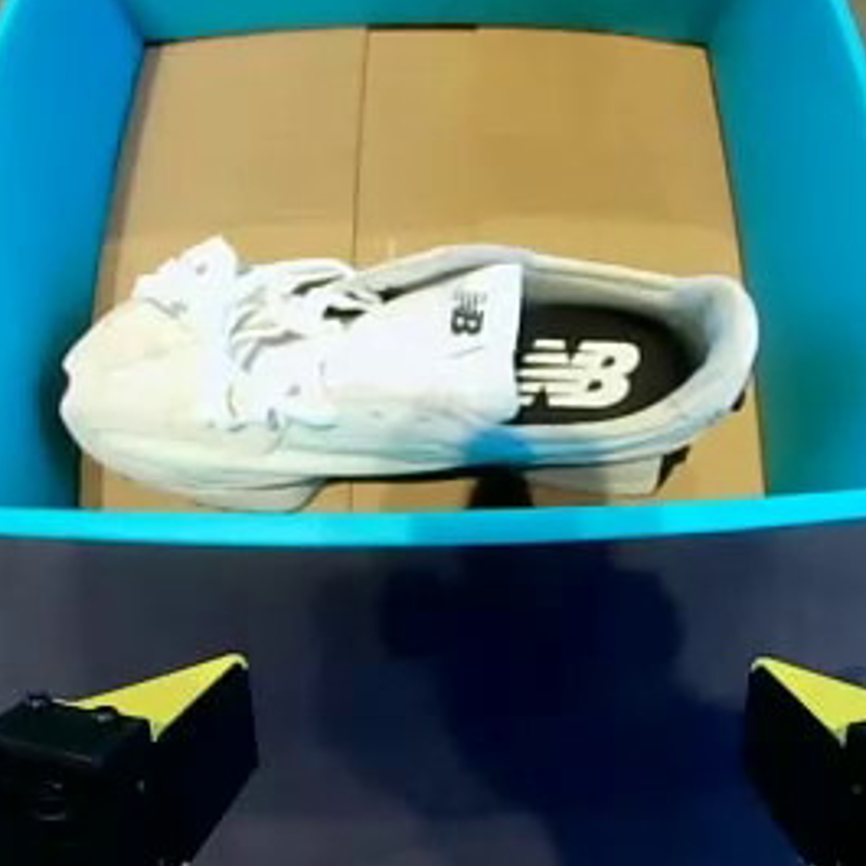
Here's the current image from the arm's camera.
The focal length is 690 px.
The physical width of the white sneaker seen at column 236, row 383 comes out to 0.076 m.
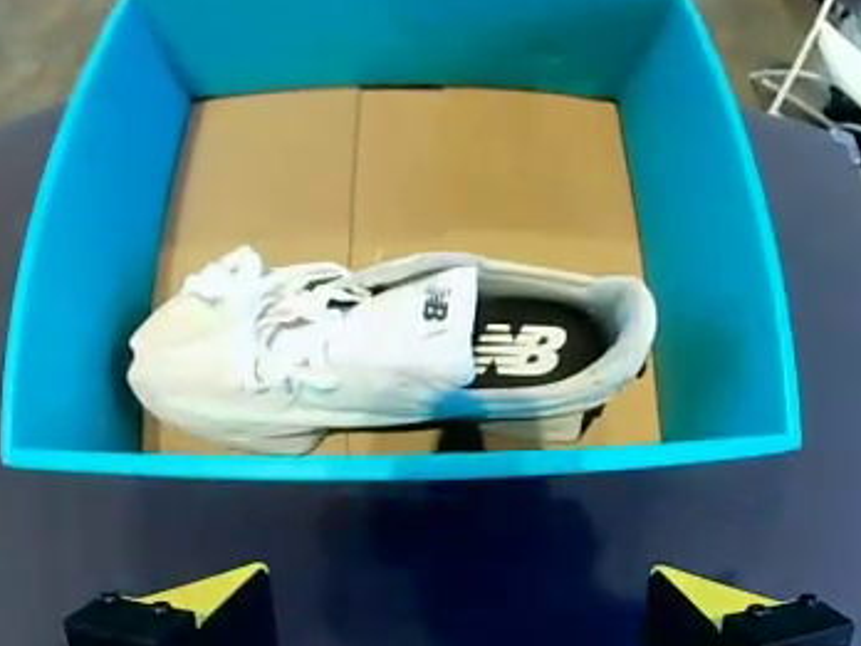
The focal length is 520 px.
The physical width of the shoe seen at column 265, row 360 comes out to 0.076 m.
